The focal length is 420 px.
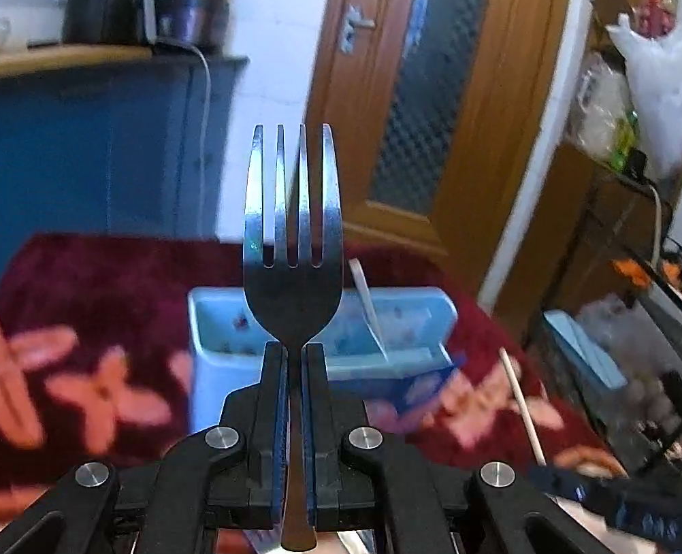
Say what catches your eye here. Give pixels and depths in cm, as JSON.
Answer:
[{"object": "light blue utensil box", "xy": [233, 359], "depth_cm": 21.8}, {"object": "wooden door", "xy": [437, 52], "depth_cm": 132.5}, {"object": "steel fork", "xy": [293, 299], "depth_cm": 11.9}]

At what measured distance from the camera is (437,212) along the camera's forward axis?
1603 mm

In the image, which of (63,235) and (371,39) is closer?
(63,235)

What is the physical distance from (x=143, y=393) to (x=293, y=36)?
142.6 centimetres

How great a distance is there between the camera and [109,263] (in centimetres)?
43.3

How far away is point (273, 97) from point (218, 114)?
0.736 feet

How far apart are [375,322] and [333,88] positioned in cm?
132.7

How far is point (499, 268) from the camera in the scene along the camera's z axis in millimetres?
1644

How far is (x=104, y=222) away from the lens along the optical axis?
2.917ft

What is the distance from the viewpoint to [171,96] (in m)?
1.02

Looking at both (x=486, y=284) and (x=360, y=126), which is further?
(x=486, y=284)

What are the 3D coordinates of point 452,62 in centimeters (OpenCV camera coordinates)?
(42.1, -75.9, 133.5)

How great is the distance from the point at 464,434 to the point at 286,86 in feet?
4.66

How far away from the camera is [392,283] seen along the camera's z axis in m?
0.56

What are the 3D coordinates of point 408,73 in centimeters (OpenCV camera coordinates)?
(25.5, -72.1, 137.4)

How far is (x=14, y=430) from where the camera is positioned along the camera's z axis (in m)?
0.23

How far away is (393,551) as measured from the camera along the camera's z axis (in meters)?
0.06

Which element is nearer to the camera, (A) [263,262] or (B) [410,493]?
(B) [410,493]
